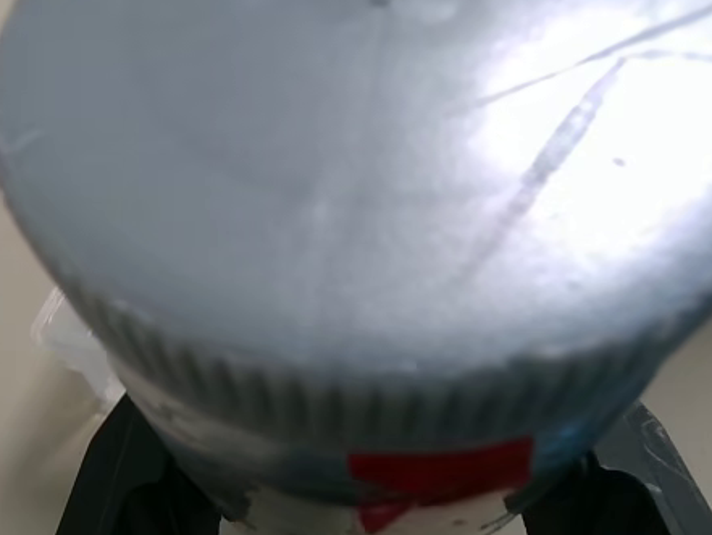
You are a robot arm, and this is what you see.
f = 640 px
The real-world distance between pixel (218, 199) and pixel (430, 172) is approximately 1.5 centimeters.
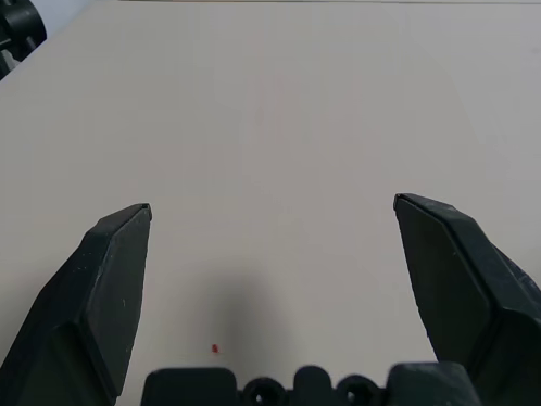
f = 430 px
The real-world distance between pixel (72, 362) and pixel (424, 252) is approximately 8.5 centimeters.
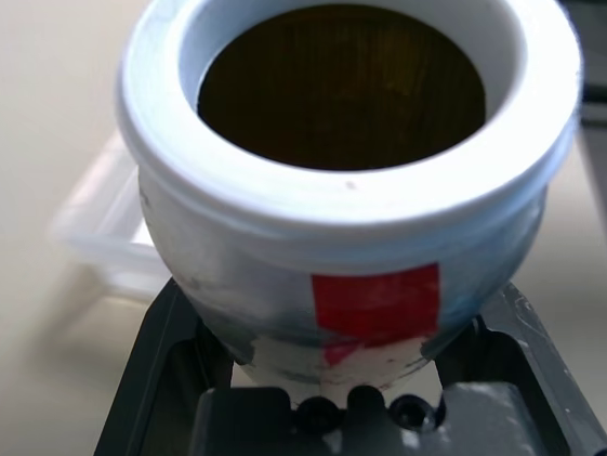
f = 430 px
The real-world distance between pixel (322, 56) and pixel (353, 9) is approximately 0.9 centimeters.
